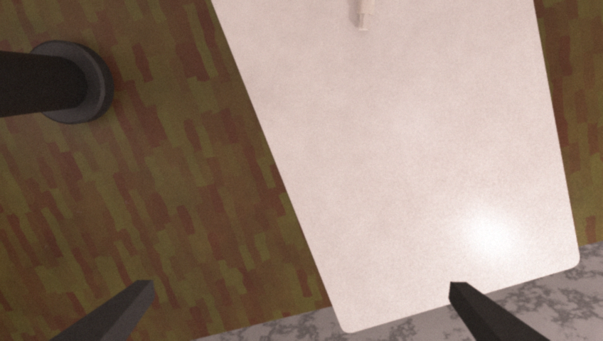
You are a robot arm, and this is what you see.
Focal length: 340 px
What's the approach-axis offset to the surface at (226, 159) from the fingertips? In inches, please. Reply in plain English.
Answer:
Projected onto the approach axis, the distance from the fingertips to the surface at (226, 159) comes to 11.4 in.
Is the tool tip left of the surface at (396, 55)?
Answer:
yep
Tell me how to nudge the arm so it's aiming right at the surface at (586, 96). In inches, please. Reply in plain English.
Answer:
Before approaching the surface at (586, 96), the arm must first move 12.7 in to the right and 2.5 in up.
Does the ray from the fingers go within 2 in of the surface at (226, 159)?
Answer:
nope
